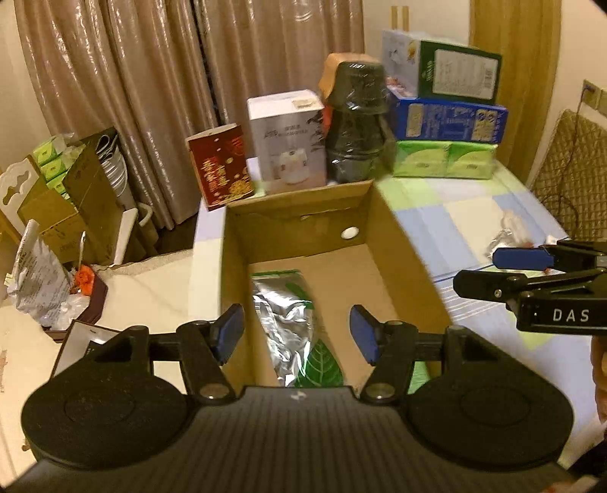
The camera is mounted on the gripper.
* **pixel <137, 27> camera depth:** 89.8 cm.
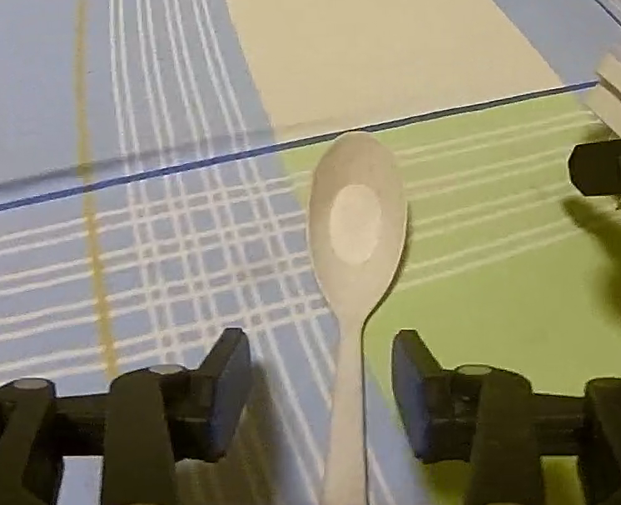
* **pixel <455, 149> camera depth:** 24.7 cm.
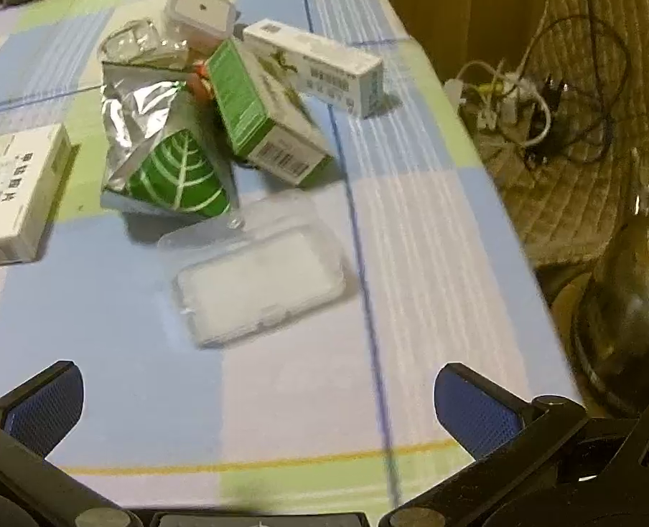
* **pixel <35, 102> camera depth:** 43.2 cm.
